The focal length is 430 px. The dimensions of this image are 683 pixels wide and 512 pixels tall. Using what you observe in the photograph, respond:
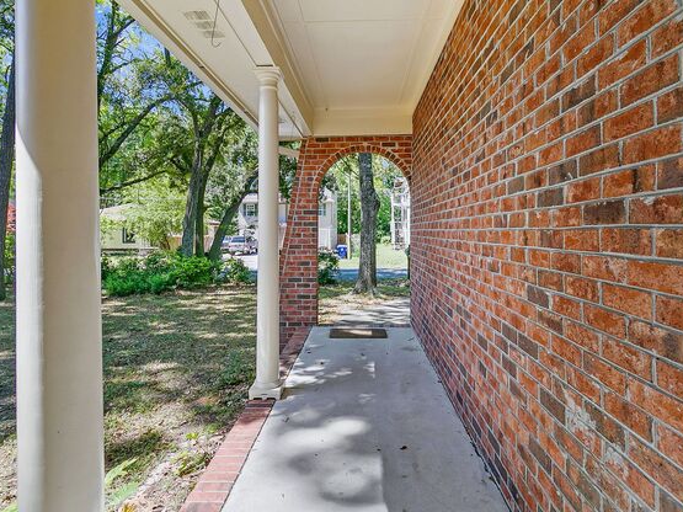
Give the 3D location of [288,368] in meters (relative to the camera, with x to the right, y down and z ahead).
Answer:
(-0.53, 1.13, 4.34)

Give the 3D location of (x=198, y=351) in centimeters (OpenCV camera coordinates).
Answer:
(-187, 125, 568)

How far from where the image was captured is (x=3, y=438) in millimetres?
3340

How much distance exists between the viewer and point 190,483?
255cm

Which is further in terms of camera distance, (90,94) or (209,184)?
(209,184)

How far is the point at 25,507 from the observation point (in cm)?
112

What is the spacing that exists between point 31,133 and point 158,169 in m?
13.5

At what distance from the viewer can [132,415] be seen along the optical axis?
146 inches

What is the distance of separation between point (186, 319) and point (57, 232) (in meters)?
6.99

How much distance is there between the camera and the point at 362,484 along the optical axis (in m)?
2.33

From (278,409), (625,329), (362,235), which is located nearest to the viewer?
(625,329)

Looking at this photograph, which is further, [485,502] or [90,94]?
[485,502]

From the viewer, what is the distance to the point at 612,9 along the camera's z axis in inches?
48.1

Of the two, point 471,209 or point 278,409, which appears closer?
point 471,209

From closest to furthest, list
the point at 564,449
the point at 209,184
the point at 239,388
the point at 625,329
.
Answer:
the point at 625,329 → the point at 564,449 → the point at 239,388 → the point at 209,184

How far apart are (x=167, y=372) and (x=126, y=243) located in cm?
2719

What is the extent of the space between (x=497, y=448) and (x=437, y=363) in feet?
5.79

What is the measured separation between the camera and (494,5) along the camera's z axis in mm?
2334

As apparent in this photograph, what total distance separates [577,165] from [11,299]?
456 inches

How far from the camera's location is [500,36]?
223 cm

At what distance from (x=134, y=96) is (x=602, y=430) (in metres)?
12.4

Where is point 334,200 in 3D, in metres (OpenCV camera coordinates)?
(-0.50, -3.90, 30.00)

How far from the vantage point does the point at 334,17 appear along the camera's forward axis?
338 cm
